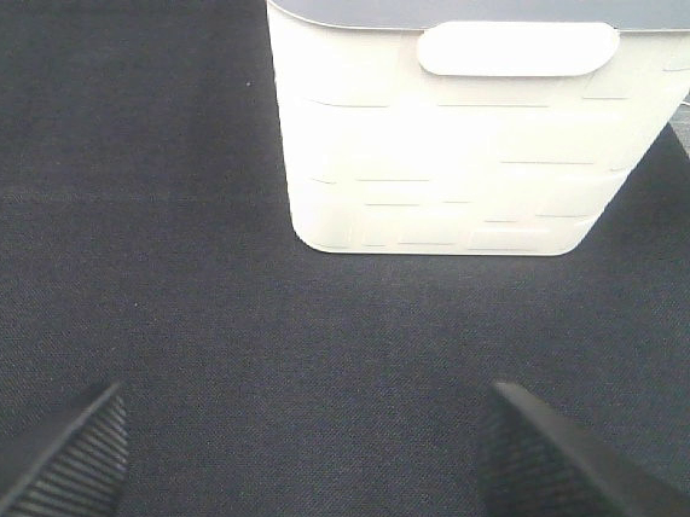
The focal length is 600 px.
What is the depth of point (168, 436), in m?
0.337
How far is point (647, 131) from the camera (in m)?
0.317
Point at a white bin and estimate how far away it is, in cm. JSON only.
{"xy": [435, 158], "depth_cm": 33.7}
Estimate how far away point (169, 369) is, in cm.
36.2
